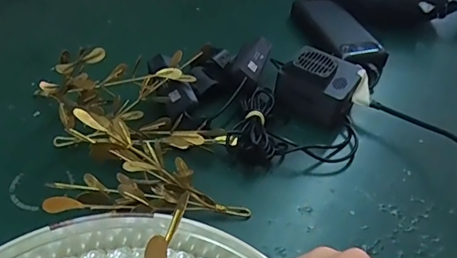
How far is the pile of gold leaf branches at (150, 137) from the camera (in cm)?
39.9
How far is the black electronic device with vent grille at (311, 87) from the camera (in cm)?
49.2
